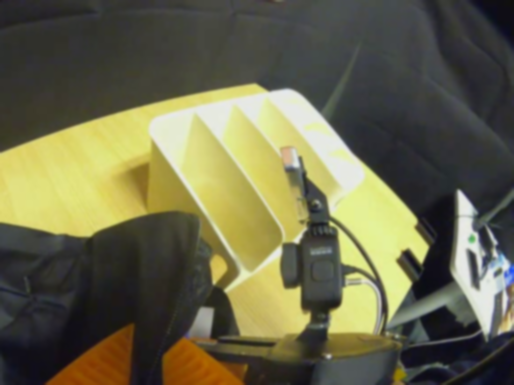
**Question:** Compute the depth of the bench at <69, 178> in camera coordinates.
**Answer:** 17.0 inches.

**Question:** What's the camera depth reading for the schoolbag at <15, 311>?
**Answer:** 8.5 inches.

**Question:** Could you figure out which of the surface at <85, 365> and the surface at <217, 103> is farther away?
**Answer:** The surface at <217, 103>.

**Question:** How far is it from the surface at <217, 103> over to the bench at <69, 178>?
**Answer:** 12.0 inches.

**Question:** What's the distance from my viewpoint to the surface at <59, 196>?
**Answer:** 15.8 inches.

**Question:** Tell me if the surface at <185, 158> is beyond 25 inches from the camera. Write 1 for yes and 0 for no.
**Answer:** 0

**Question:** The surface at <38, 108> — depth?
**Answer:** 15.5 inches.

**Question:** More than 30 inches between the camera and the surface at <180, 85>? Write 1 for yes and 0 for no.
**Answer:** 0

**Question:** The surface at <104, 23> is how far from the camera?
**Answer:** 13.6 inches.

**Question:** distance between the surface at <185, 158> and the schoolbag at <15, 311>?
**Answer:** 14.5 inches.

